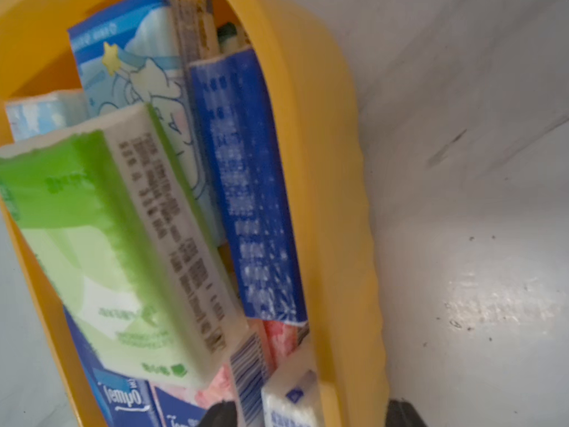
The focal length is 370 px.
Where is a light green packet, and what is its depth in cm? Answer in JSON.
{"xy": [90, 184], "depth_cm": 8.8}
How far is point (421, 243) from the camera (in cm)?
14.2
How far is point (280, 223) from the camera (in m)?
0.104
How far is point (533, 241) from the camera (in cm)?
12.2
